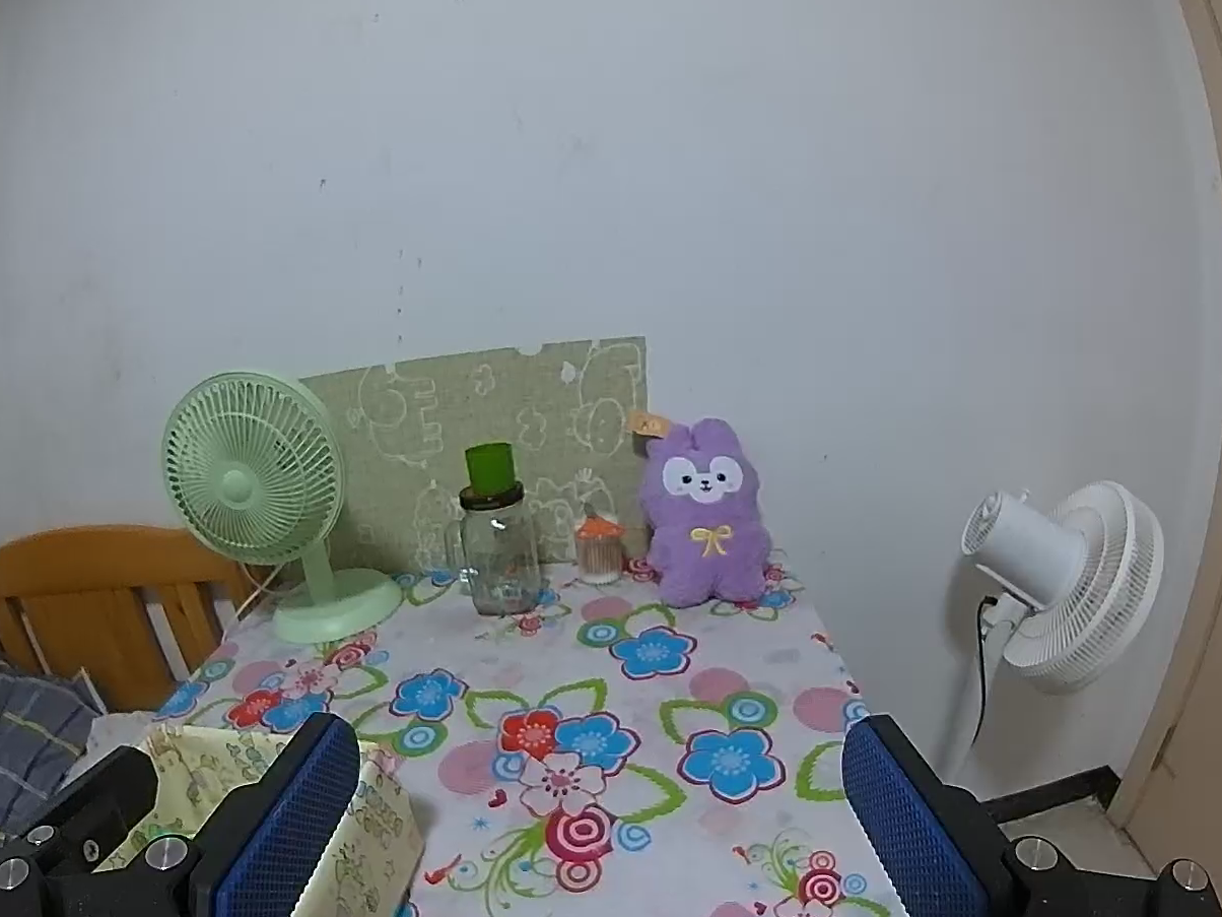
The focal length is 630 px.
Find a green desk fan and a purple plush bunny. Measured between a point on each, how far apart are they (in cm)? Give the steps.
Green desk fan: at (251, 453), depth ≈ 54.4 cm
Purple plush bunny: at (696, 495), depth ≈ 68.1 cm
Difference in the image plane ≈ 45.1 cm
Depth difference = 68.1 - 54.4 = 13.7 cm
Total distance = √(difference in the image plane² + depth difference²) = √(45.1² + 13.7²) = 47.1 cm
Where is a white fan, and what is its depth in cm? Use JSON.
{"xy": [1080, 572], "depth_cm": 59.8}
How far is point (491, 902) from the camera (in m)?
0.34
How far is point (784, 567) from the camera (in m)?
0.75
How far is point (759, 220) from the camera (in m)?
0.66
